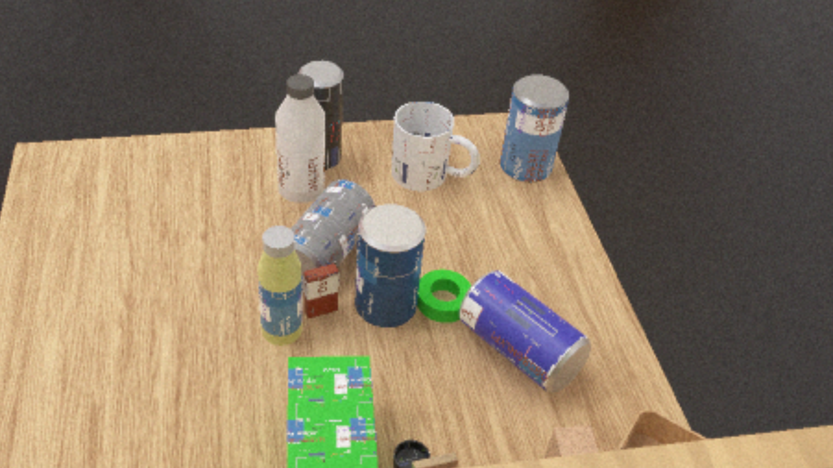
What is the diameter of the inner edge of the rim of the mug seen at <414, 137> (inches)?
2.7
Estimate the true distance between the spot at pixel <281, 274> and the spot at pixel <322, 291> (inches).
3.3
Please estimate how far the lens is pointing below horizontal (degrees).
45
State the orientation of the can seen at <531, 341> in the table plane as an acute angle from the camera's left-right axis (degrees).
46
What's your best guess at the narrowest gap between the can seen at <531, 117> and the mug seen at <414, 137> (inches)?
2.0
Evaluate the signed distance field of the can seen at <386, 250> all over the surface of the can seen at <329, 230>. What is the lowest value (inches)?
1.1
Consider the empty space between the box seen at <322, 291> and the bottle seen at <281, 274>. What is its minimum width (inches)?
0.3
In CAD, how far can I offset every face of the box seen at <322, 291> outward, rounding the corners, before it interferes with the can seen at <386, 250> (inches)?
0.7
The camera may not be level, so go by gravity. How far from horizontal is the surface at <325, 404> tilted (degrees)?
0
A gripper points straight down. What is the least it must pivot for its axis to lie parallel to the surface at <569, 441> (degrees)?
89
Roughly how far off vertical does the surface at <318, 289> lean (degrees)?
0
